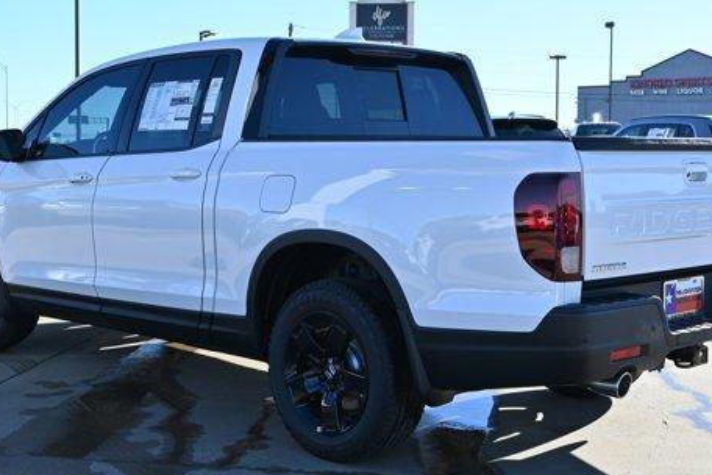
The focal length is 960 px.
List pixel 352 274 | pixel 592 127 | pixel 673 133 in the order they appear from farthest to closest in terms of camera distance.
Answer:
pixel 592 127 → pixel 673 133 → pixel 352 274

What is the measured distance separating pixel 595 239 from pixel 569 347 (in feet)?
1.45

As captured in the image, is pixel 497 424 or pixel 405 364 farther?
pixel 497 424

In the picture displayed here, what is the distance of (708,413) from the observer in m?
5.42

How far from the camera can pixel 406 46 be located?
18.0 ft

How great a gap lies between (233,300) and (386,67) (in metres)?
1.62

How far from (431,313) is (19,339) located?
3.83 meters

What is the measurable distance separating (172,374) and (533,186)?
327 centimetres

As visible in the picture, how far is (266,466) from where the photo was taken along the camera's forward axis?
176 inches

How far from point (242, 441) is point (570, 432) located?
169 cm

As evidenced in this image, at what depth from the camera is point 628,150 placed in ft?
13.0

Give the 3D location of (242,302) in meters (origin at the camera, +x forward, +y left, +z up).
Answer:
(4.72, 0.55, -0.32)

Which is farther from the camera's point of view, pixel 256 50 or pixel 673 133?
pixel 673 133

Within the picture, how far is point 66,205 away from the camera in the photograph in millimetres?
5656

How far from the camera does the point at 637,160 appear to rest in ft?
13.0

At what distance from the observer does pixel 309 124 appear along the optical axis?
5035mm

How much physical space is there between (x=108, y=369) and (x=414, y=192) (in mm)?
3145

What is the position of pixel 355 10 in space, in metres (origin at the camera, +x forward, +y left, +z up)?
(35.10, 0.03, 8.33)

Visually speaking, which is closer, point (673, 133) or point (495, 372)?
point (495, 372)

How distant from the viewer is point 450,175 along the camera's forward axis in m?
3.90

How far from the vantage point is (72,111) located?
5.93 meters

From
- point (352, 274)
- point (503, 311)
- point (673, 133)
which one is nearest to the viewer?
point (503, 311)

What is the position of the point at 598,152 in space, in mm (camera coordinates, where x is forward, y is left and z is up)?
(3826, -966, 339)
